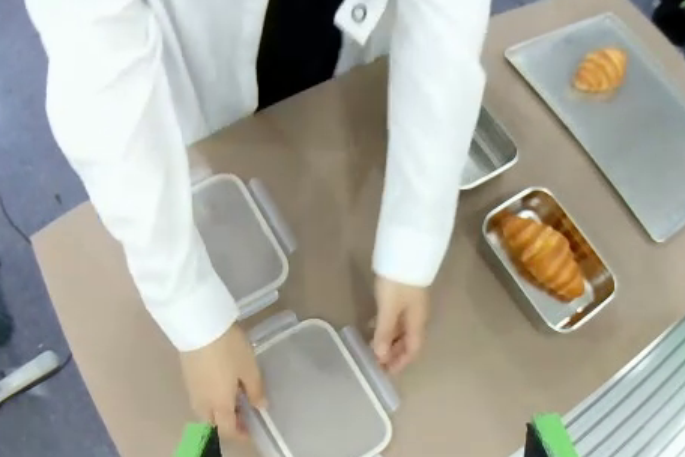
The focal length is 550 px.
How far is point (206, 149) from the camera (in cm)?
74.4
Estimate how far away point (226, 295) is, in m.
0.558
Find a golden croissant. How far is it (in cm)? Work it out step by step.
Pixel: (540, 250)
Edges: (506, 216), (582, 293)
Span in pixels = sqrt((582 - 506)**2 + (293 - 216)**2) = 108 px
True span ~ 14.8 cm
Depth = focal length * true span / span in pixels = 550 * 14.8 / 108 = 75.4 cm
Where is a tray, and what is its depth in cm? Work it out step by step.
Pixel: (535, 205)
Edges: (504, 203), (587, 319)
Span in pixels = sqrt((587 - 504)**2 + (319 - 203)**2) = 143 px
True span ~ 18.9 cm
Depth = focal length * true span / span in pixels = 550 * 18.9 / 143 = 72.7 cm
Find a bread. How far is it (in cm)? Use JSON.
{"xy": [600, 74], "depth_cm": 82.4}
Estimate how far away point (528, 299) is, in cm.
66.4
